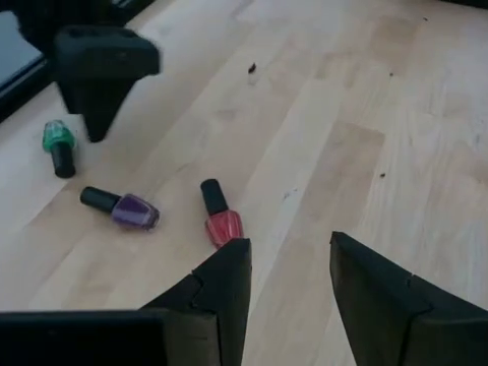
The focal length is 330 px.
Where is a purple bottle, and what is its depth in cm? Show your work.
Pixel: (135, 214)
Edges: (84, 189), (155, 224)
Apparent size = √((155 - 84)² + (224 - 189)²) = 79 px
True size ≈ 6.3 cm
Depth = focal length · true size / apparent size = 330 · 6.3 / 79 = 26.3 cm
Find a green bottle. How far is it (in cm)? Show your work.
Pixel: (58, 141)
Edges: (44, 148), (73, 148)
Apparent size = 73 - 44 = 29 px
True size ≈ 2.4 cm
Depth = focal length · true size / apparent size = 330 · 2.4 / 29 = 27.3 cm
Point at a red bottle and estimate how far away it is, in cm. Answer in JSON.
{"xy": [223, 224], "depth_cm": 23.4}
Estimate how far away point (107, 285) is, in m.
0.225
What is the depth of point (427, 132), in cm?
30.4
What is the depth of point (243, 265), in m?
0.082
